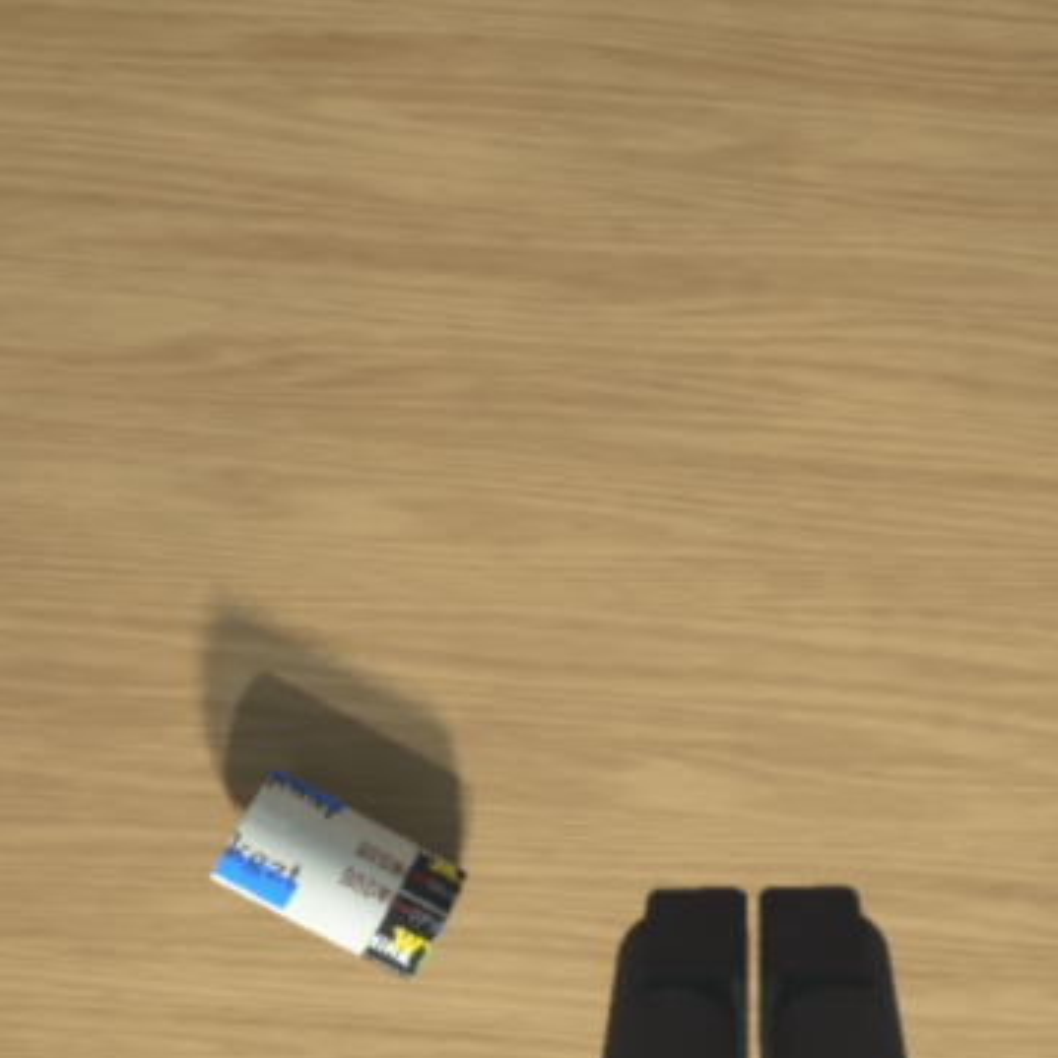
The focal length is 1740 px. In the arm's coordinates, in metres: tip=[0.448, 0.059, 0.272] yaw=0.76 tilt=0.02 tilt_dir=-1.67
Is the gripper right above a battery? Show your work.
Battery: pixel (341, 876)
Going straight down, the gripper lands at: (766, 376)
Offset right in the image: about -0.115 m
Offset up in the image: about -0.130 m
Image right, in the arm's axes = (cos(yaw), sin(yaw)) = (cos(0.76), sin(0.76)) = (0.725, 0.689)
Image up, in the arm's axes = (-sin(yaw), cos(yaw)) = (-0.689, 0.725)
Move = offset right * image right + offset up * image up = -0.115 * (0.725, 0.689) + (-0.130) * (-0.689, 0.725) = (0.006, -0.173) m
Target = tip + move = (0.448, 0.059) + (0.006, -0.173) = (0.454, -0.114) m
Distance to move = sqrt(0.006^2 + (-0.173)^2) = 0.173 m
Lined up (within 0.02 m)? 0.173 >= 0.02, so no
